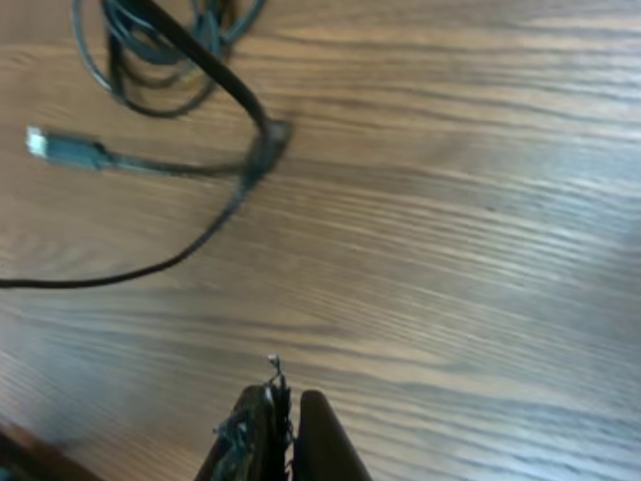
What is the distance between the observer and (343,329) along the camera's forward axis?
320 mm

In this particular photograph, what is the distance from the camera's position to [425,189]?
28.5cm

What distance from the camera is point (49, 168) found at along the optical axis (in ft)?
1.504

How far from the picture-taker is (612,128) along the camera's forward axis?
23.9 cm

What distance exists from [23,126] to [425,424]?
406 mm

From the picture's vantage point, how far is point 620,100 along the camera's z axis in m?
0.236

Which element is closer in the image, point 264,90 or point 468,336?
point 468,336

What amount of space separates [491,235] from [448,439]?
0.106 m

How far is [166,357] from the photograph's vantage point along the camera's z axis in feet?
1.318

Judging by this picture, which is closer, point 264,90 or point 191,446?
point 264,90

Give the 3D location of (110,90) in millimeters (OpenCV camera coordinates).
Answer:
(-152, -108, 397)

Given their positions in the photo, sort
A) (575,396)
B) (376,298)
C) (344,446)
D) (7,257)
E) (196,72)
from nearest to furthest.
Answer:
(344,446) → (575,396) → (376,298) → (196,72) → (7,257)

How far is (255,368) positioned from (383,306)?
101 millimetres

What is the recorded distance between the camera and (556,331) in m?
0.260

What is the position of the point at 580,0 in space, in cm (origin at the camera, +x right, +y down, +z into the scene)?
(11.1, -10.2, 23.9)

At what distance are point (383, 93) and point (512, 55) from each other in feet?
0.216

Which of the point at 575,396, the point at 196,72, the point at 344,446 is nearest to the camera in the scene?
the point at 344,446

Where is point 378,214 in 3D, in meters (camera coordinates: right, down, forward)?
(0.030, -0.014, 0.301)

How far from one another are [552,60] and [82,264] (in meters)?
0.365

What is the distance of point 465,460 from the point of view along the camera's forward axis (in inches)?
11.40

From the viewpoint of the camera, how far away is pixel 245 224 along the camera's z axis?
0.351 m

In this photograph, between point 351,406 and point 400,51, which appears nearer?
point 400,51

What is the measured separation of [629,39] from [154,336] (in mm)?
337
